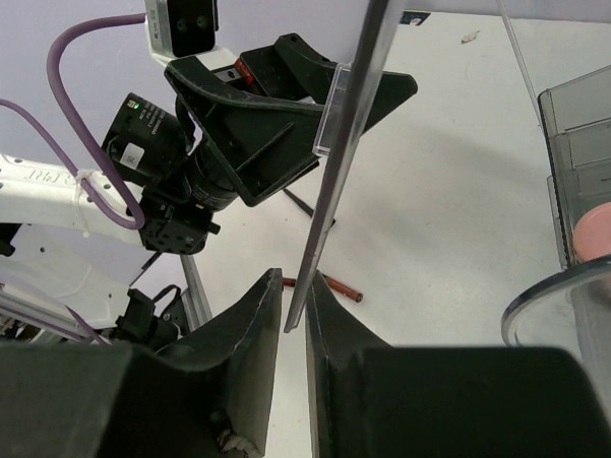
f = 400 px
Query: Depth-wise, point (320,13) or point (390,302): which comes first?
Result: point (390,302)
Query: Which is the far one, point (483,91) or point (110,446)?
Result: point (483,91)
Query: Point (465,268) — depth in meters?
Result: 0.447m
Query: How far away does point (161,264) sit from the point where this was shot in meters?
Result: 0.919m
Query: Please compute the straight-line distance between point (320,13) and point (161,264). Answer in meters.
Result: 0.655m
Query: the depth at point (127,179) in meters?
Result: 0.334m
Query: Could you tell me how far apart point (465,268) and point (390,302) really are in meters?
Result: 0.096m
Query: In the actual world, point (483,91) is how far from point (110,446) in meters?
Result: 0.651m
